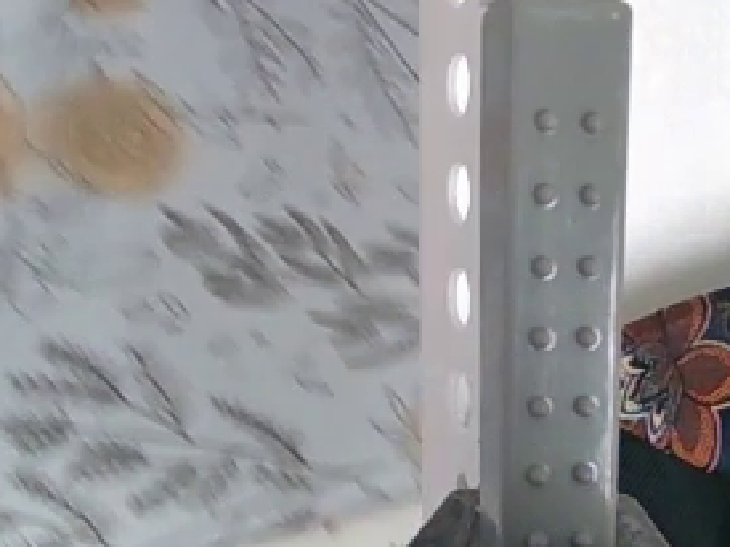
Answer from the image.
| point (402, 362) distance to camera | 297 millimeters |
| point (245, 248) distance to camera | 290 millimeters |
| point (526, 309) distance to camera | 101 millimeters |
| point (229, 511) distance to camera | 282 millimeters |
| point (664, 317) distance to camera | 178 millimeters |
